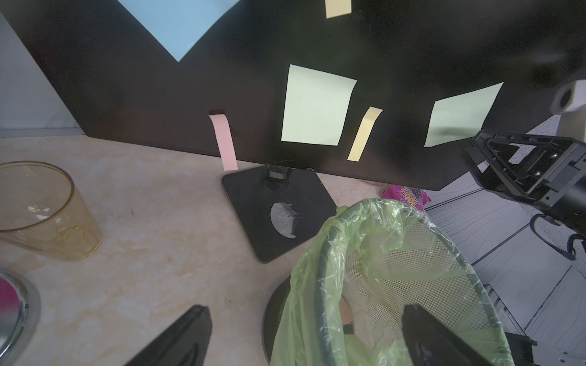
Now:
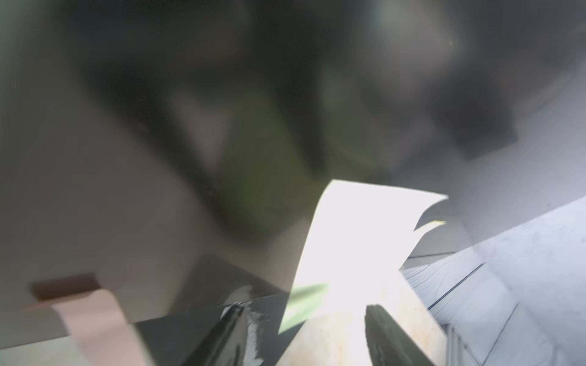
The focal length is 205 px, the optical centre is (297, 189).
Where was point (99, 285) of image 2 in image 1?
[221, 110]
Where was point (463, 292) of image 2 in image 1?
[507, 253]
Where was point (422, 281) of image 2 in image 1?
[463, 240]
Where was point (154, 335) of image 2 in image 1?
[234, 198]
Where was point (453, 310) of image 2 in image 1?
[495, 270]
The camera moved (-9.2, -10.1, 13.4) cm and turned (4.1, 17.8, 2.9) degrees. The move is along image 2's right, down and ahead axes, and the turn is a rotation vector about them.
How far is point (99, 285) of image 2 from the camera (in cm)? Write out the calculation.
Same point in image 1: (221, 110)
Lens distortion: small
Without the rotation = (221, 110) rotated by (-4.1, -17.8, -2.9) degrees = (135, 120)
Shift in y = 120 − 285 = -165 px
Pixels from centre = 120 − 189 = -69 px
Depth = (focal length × move down − pixels from centre × move ahead) / shift = (205 × (-10.1) − (-69) × 13.4) / (-165) = (-2070.5 − (-924.6)) / (-165) = -1145.9 / (-165) = 6.9 cm
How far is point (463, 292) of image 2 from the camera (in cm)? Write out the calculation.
Same point in image 1: (507, 253)
Lens distortion: small, but non-square pixels can throw off triangulation
Depth by eye ≈ 64.9 cm
